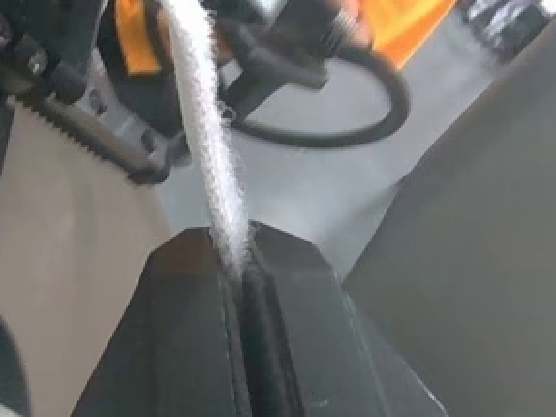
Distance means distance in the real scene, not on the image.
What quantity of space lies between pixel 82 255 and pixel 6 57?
112 mm

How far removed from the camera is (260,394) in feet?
0.22

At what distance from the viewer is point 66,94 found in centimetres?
15.8

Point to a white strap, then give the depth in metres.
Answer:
(194, 51), 0.085 metres

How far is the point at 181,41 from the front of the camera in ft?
0.28

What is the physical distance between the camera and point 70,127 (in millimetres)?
171

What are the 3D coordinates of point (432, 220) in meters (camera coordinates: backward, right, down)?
(-0.319, 0.061, 0.005)

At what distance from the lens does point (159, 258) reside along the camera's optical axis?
0.08m

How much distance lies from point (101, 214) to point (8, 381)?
0.319 feet

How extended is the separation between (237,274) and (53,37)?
92mm

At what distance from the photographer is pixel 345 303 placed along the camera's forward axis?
73mm

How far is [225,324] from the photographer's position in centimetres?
7.0

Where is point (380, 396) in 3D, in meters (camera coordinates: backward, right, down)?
(-0.065, 0.008, 0.016)

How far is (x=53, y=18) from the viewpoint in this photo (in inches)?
5.98
